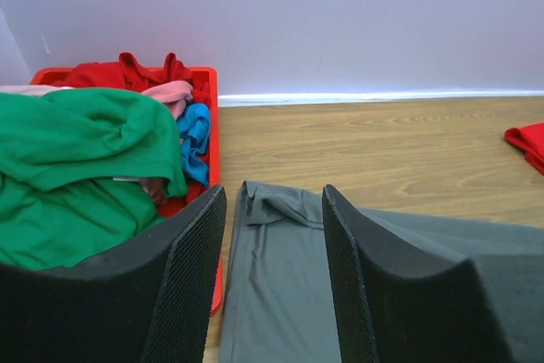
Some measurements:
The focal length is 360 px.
Question: Is the grey cloth at pixel (x=279, y=320) at a distance of less than 31 in from the tips of the gripper fingers? (Y/N)
Answer: Y

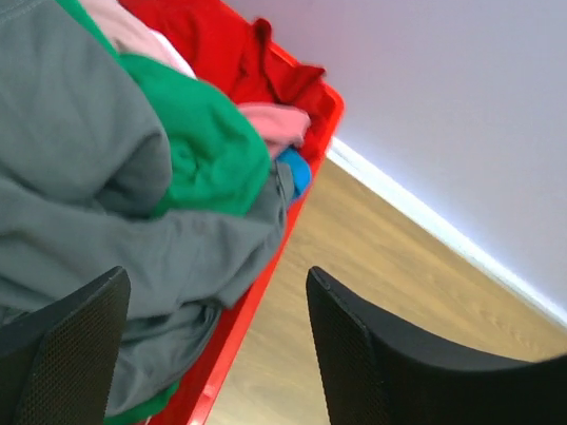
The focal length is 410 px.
Question: Is the grey cloth at pixel (x=32, y=159) at a distance of less than 10 in from the tips of the gripper fingers? (Y/N)
Answer: Y

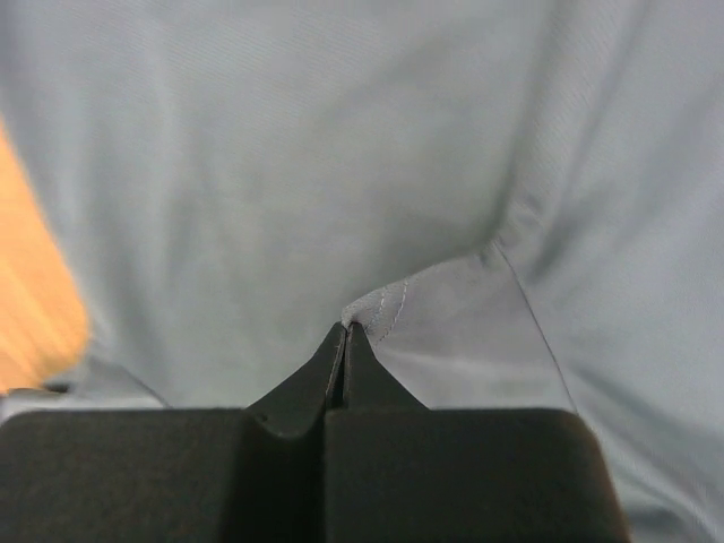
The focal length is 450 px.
Question: Is the grey cloth at pixel (x=247, y=164) at a distance of less than 2.4 in from the tips of the gripper fingers? (Y/N)
Answer: N

